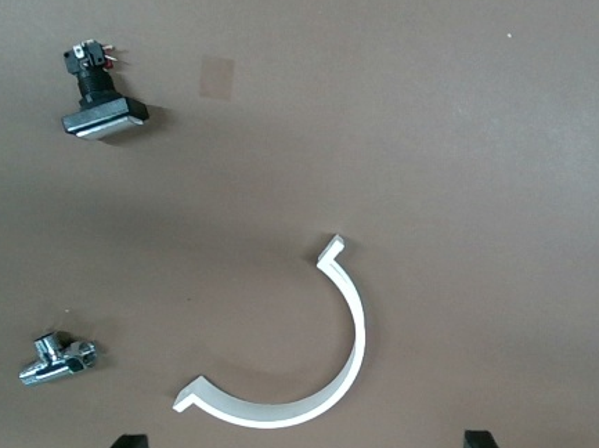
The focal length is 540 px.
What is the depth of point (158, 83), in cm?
39.5
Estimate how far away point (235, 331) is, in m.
0.44
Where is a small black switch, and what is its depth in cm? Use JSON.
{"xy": [98, 97], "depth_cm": 37.6}
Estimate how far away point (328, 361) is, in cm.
44.8
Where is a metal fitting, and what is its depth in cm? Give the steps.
Position in the image: (58, 358)
Opposite edges: (49, 334), (62, 376)
Span in pixels = √((62 - 49)² + (376 - 334)²) = 44 px
Real span ≈ 3.6 cm
Distance from the camera = focal length · real span / span in pixels = 540 · 3.6 / 44 = 44.2 cm
